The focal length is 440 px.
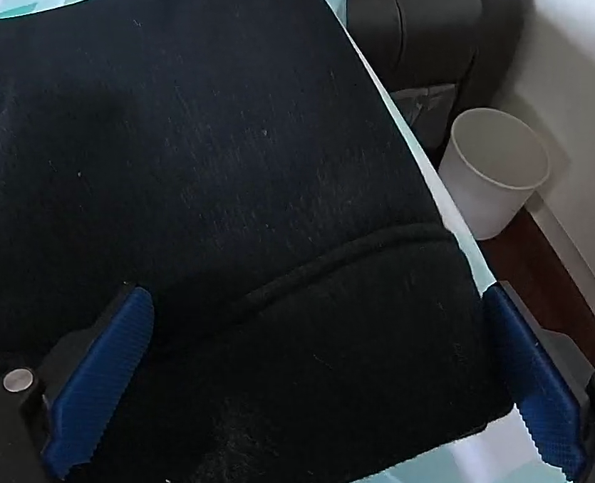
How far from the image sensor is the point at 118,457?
0.317ft

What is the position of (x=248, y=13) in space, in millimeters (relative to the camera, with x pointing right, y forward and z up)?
(-21, 160, 91)

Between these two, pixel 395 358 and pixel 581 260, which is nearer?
pixel 395 358

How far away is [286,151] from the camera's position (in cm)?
13.2

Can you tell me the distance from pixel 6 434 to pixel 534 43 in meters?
1.013

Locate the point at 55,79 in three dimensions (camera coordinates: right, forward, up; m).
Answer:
(-0.104, 0.157, 0.064)

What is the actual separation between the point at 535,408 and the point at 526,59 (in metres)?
0.965

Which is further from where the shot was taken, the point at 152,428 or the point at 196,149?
the point at 196,149

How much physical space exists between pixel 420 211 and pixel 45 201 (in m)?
0.119

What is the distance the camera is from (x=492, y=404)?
0.314 ft

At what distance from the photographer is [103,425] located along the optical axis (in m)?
0.085

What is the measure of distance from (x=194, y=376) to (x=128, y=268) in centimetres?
3.8

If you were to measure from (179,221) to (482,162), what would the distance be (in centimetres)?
91.5

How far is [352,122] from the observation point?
0.440ft

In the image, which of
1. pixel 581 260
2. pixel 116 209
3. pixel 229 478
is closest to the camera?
pixel 229 478

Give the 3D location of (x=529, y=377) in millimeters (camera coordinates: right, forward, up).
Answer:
(50, 85, -32)

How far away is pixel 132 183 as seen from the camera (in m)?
0.137

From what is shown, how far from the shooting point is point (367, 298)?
4.18 inches

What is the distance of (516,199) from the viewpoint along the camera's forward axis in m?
0.825

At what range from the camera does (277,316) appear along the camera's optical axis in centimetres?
10.9

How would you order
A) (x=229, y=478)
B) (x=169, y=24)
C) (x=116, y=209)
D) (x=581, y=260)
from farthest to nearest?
1. (x=581, y=260)
2. (x=169, y=24)
3. (x=116, y=209)
4. (x=229, y=478)

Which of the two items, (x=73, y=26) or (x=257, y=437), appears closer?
(x=257, y=437)

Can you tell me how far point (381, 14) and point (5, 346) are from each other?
70.5 cm
